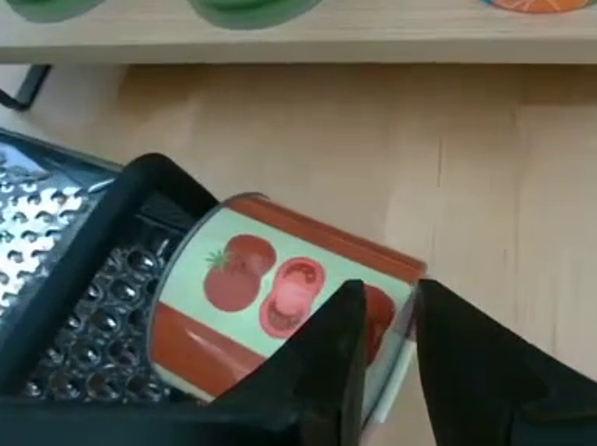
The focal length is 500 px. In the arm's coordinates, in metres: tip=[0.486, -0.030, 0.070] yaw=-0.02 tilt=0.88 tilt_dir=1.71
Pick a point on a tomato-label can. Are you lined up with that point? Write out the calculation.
Tomato-label can: at (259, 299)
Spot straight below the gripper: (387, 299)
Error right in the picture ≈ -0.030 m
Error up in the picture ≈ 0.001 m
Picture right, in the arm's axes = (cos(yaw), sin(yaw)) = (cos(-0.02), sin(-0.02)) = (1.000, -0.020)
Picture up, in the arm's axes = (-sin(yaw), cos(yaw)) = (0.020, 1.000)
Move = error right · picture right + error up · picture up = -0.030 · (1.000, -0.020) + 0.001 · (0.020, 1.000) = (-0.030, 0.002) m
New position = tip + move = (0.486, -0.030) + (-0.030, 0.002) = (0.456, -0.028) m
Length of the move = √((-0.030)² + 0.002²) = 0.030 m
Lined up (within 0.02 m)? 0.030 ≥ 0.02, so no
